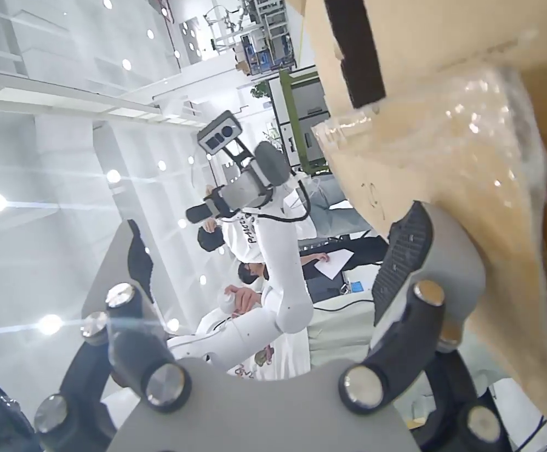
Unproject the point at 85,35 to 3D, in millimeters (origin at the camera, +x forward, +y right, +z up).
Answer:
(3888, -3117, 3120)

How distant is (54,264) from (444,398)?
4.33 metres

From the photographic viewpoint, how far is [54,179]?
3433 mm

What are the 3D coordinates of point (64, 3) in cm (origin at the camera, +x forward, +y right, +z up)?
(350.6, -323.3, 342.2)

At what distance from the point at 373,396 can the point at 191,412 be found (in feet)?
0.13

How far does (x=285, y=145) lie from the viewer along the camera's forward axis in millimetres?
1882

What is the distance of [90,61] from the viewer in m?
3.99

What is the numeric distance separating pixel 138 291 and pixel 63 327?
169.36 inches

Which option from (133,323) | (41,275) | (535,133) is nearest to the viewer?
(535,133)

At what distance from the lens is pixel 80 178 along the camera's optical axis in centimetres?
381.1

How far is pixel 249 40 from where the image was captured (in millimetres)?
4962

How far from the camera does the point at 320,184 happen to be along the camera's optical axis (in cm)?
181.8

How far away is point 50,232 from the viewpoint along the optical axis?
10.790 feet

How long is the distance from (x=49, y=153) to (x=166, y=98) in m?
3.02

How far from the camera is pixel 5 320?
8.761 ft

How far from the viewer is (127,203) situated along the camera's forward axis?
4770 mm

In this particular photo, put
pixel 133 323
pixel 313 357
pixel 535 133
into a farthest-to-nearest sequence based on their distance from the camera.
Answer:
1. pixel 313 357
2. pixel 133 323
3. pixel 535 133

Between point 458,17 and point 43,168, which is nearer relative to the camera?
point 458,17

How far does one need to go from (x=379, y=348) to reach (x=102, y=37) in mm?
6159

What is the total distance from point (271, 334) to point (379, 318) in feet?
1.85

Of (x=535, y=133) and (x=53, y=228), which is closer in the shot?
(x=535, y=133)

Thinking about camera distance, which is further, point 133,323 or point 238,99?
point 238,99

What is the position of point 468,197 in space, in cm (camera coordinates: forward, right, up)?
(8.0, 6.1, 0.9)
